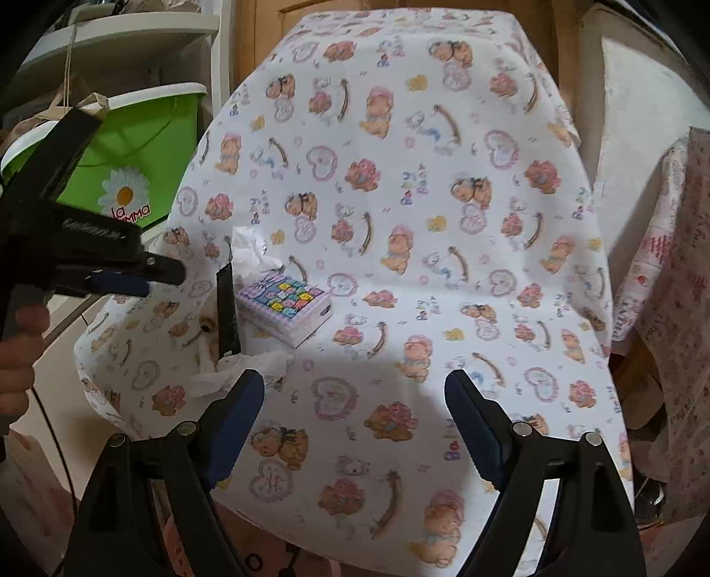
depth order the point at (131, 283) vs the point at (258, 451) - farther: The point at (131, 283).
which nearer the point at (403, 435) or the point at (561, 290): The point at (403, 435).
the point at (558, 397) depth (from camera): 16.4 cm.
